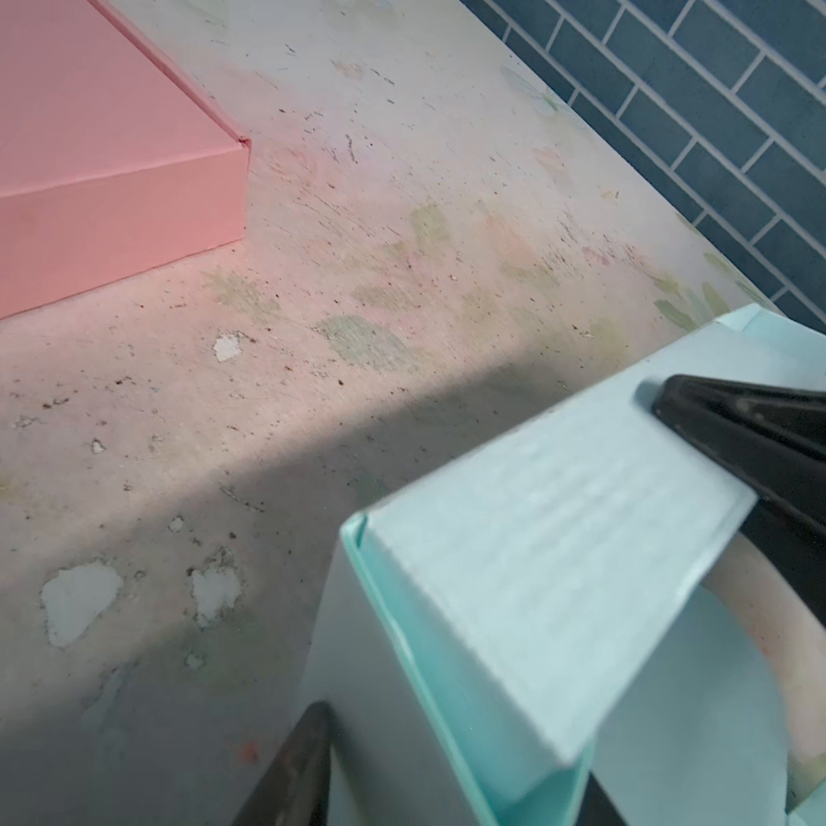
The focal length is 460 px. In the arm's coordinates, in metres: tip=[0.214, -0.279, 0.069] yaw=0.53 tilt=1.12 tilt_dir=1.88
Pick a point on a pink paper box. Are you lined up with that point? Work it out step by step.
Pink paper box: pixel (9, 162)
Where the gripper would land if lowered straight down: (417, 720)
Gap right in the image ≈ -0.128 m
Gap up in the image ≈ 0.139 m
Image right, in the arm's axes = (cos(yaw), sin(yaw)) = (cos(0.53), sin(0.53)) = (0.863, 0.506)
Image up, in the arm's axes = (-sin(yaw), cos(yaw)) = (-0.506, 0.863)
Move = gap right × image right + gap up × image up = -0.128 × (0.863, 0.506) + 0.139 × (-0.506, 0.863) = (-0.181, 0.055) m
Target = tip + move = (0.214, -0.279) + (-0.181, 0.055) = (0.033, -0.224) m
Distance to move = √((-0.181)² + 0.055²) = 0.189 m
Lined up (within 0.02 m)? 0.189 ≥ 0.02, so no
